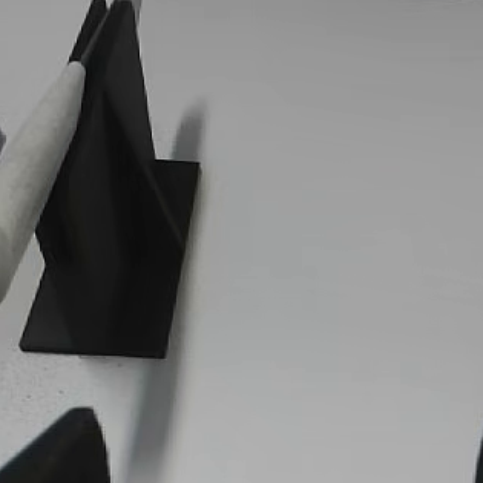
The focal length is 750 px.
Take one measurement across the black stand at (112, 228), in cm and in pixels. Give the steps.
Physical span: about 16.6 cm
Endpoints: (90, 353), (142, 69)
Apparent span = sqrt((142 - 90)^2 + (353 - 69)^2) = 289 px
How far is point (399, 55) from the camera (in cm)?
58.7
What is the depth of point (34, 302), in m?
0.422
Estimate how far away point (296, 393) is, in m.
0.399
